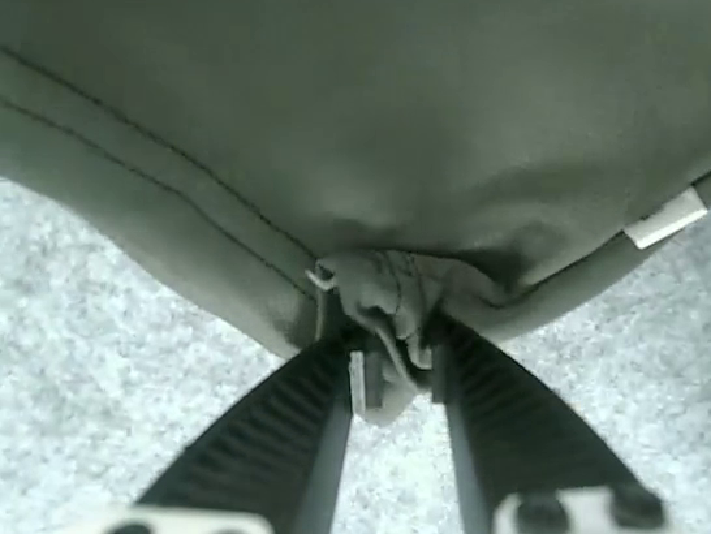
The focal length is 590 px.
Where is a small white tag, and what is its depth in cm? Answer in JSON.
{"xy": [664, 216], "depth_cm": 13.3}
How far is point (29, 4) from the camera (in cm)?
9.7
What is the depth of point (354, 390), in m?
0.118
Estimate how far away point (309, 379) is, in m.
0.108
